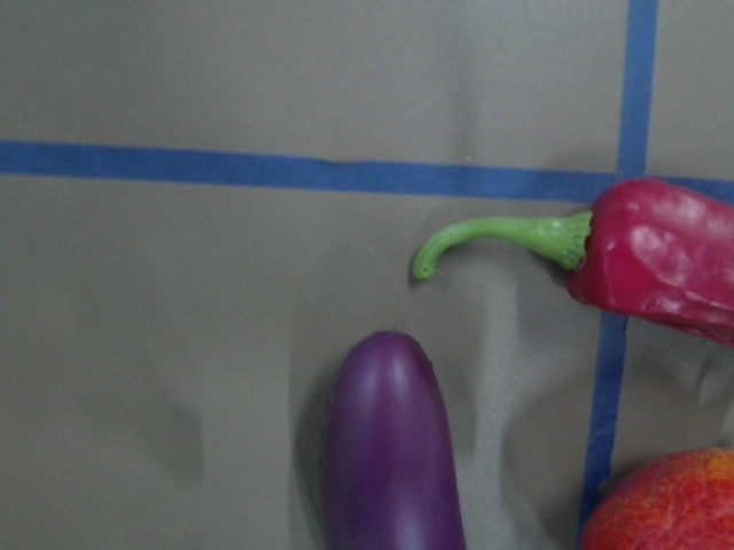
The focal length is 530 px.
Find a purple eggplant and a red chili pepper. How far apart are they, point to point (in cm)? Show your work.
Purple eggplant: at (391, 493), depth ≈ 15.7 cm
Red chili pepper: at (648, 257), depth ≈ 16.2 cm
Gap across the image ≈ 10.5 cm
Depth gap = 16.2 - 15.7 = 0.5 cm
Total distance = sqrt(gap across the image^2 + depth gap^2) = sqrt(10.5^2 + 0.5^2) = 10.5 cm
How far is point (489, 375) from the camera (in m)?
0.194
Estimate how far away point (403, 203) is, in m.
0.183
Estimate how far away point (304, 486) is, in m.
0.194
